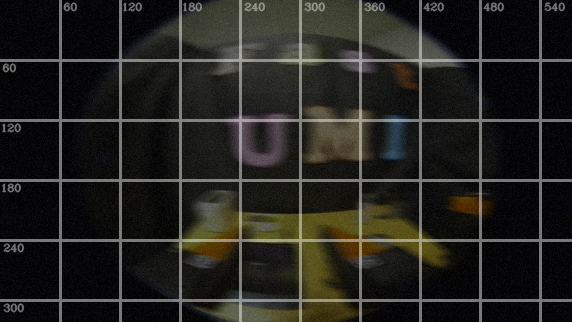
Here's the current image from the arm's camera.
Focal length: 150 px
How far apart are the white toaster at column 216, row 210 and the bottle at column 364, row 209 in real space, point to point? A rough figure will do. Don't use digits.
Six hundred forty-three millimetres.

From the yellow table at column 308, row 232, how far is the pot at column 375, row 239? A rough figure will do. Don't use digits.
Two hundred ninety-seven millimetres.

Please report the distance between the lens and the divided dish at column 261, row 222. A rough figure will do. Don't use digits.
Six hundred twenty-six millimetres.

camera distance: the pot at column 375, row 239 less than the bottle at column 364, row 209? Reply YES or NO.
YES.

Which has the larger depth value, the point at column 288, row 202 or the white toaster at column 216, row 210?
The point at column 288, row 202.

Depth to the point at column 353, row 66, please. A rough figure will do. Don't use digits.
Five hundred sixty-seven millimetres.

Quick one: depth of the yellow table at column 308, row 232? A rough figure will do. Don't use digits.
Five hundred sixty-six millimetres.

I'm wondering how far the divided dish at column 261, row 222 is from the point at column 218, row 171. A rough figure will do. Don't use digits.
Three hundred seventy-eight millimetres.

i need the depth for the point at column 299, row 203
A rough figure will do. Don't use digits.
Seven hundred nineteen millimetres.

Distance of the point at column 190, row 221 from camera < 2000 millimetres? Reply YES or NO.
YES.

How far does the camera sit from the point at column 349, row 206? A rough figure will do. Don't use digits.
Seven hundred twenty-one millimetres.

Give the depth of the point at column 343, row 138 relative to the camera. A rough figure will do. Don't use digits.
Six hundred thirty-three millimetres.

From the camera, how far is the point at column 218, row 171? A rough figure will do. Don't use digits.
Seven hundred three millimetres.

